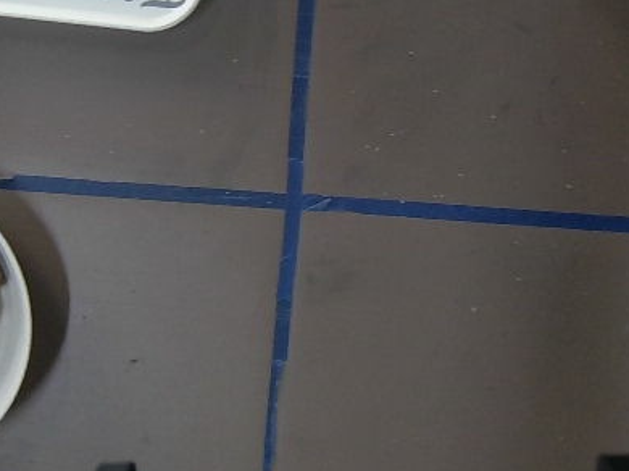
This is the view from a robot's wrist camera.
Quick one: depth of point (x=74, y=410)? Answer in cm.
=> Its depth is about 49.0 cm.
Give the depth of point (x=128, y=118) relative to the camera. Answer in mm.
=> Roughly 460 mm from the viewpoint.
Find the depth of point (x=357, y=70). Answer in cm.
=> 45.3 cm or so.
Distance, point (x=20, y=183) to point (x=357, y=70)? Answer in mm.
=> 222 mm
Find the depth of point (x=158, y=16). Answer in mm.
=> Around 448 mm.
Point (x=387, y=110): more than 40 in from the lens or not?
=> No.
